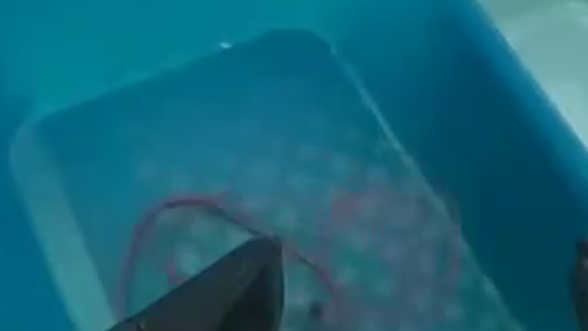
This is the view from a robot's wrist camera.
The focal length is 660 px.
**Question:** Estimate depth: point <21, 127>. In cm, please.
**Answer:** I'd say 20.1 cm.

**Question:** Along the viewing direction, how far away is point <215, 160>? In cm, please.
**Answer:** 20.6 cm from the camera.

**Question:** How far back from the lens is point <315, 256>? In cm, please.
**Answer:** Looks like 19.6 cm.

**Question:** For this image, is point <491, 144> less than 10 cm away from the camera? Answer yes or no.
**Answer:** no

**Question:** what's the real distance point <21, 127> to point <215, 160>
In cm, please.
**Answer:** Somewhere around 5.6 cm.

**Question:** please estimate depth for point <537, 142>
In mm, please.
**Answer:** 154 mm, roughly.

